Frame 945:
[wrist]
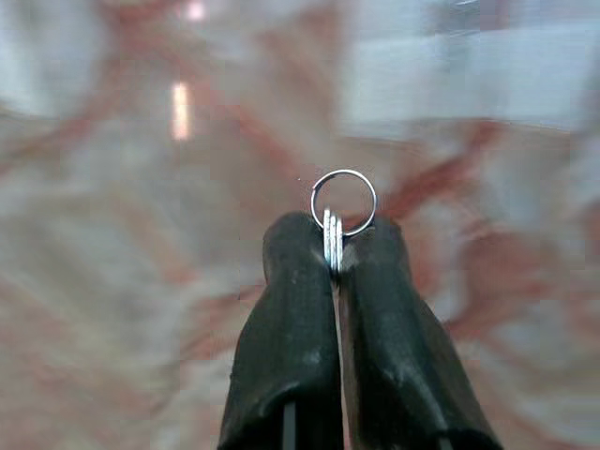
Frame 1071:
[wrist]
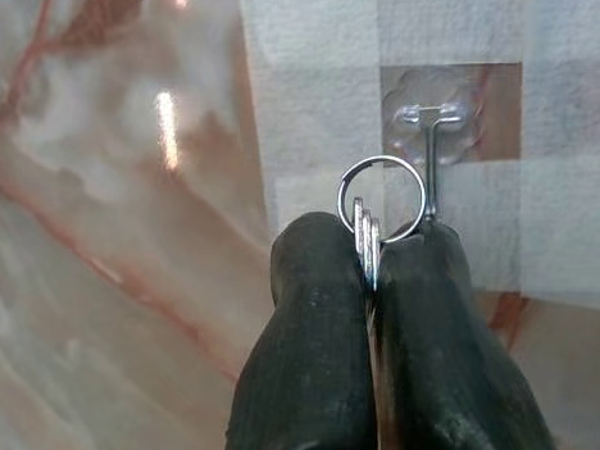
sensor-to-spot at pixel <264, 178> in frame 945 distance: 0.219 meters
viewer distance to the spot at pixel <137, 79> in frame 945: 0.214 meters
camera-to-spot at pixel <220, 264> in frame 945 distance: 0.257 meters
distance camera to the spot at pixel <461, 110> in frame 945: 0.171 meters
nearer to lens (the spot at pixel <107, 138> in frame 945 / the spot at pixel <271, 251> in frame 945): the spot at pixel <271, 251> in frame 945
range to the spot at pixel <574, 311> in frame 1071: 0.117 meters
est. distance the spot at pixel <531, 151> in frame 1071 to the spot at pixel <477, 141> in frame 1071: 0.011 meters
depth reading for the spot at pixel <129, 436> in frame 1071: 0.204 meters
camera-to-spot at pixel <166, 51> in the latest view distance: 0.132 meters
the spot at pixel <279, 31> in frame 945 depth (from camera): 0.181 meters
